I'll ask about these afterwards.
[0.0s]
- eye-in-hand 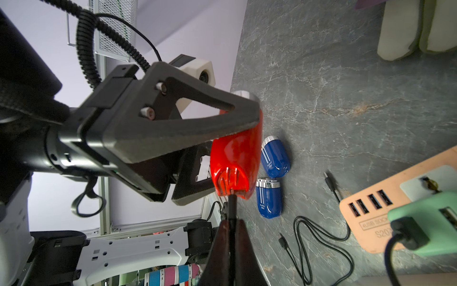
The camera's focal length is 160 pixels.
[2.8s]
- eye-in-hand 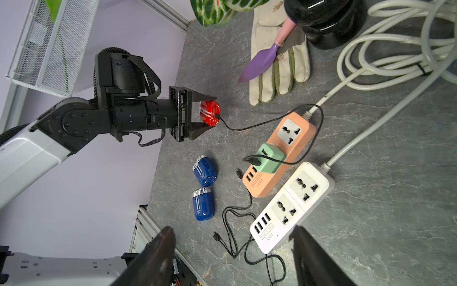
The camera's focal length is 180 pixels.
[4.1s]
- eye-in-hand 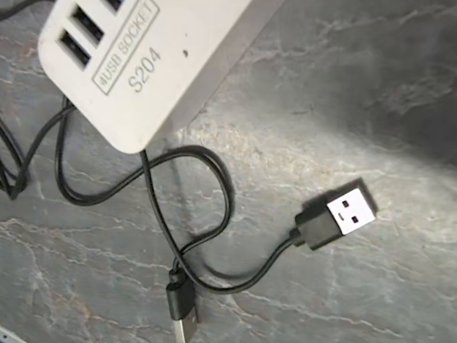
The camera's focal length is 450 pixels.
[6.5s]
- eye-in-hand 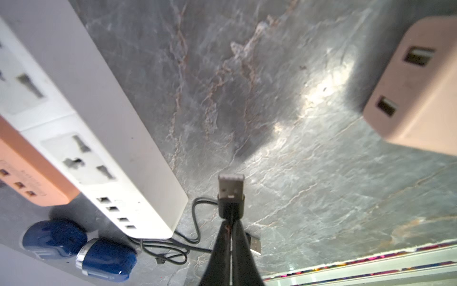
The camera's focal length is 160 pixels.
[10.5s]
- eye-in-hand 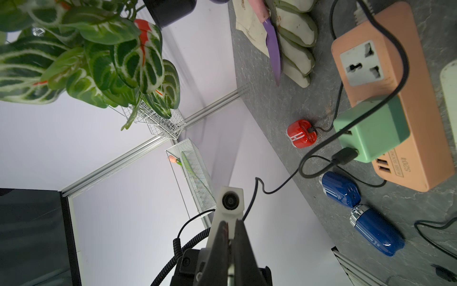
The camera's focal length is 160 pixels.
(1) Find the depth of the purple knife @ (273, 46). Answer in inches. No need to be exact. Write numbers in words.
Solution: Twelve inches
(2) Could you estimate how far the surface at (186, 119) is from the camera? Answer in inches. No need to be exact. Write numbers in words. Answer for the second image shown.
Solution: Thirteen inches
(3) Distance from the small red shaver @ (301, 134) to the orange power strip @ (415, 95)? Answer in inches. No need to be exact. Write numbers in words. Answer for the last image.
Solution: Seven inches
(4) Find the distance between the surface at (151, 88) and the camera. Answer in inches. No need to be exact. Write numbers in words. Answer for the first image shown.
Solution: Four inches
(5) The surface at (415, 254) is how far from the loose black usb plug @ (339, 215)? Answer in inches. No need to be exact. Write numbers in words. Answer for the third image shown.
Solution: One inch
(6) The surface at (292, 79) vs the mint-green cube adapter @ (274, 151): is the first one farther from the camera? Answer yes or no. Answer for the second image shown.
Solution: Yes
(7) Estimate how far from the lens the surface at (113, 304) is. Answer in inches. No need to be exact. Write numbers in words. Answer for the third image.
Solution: Nine inches
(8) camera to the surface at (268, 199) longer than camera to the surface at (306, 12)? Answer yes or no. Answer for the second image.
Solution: Yes
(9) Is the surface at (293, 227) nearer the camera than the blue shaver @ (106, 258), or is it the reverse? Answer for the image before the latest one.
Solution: The surface at (293, 227)
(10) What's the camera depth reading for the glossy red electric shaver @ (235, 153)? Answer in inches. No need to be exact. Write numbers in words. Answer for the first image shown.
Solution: Four inches
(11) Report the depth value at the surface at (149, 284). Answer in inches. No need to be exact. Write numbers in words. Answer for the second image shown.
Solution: Three inches
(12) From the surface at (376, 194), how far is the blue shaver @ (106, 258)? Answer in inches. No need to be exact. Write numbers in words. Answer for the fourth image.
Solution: Twelve inches
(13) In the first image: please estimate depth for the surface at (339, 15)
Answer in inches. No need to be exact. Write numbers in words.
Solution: Nine inches
